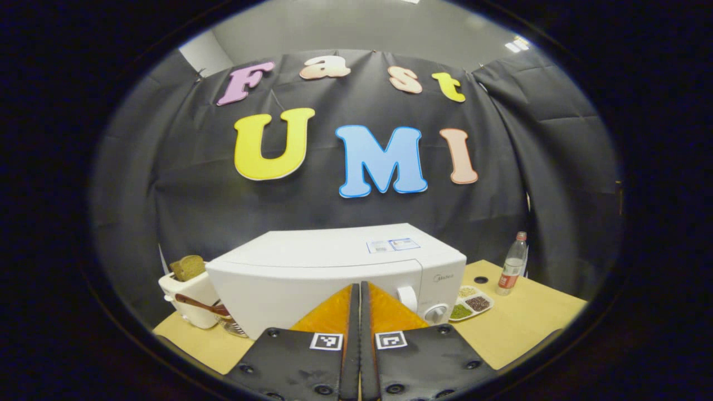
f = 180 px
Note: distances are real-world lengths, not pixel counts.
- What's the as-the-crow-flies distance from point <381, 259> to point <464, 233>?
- 62.7 centimeters
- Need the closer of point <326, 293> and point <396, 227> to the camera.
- Point <326, 293>
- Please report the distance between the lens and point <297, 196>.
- 61.8 centimeters
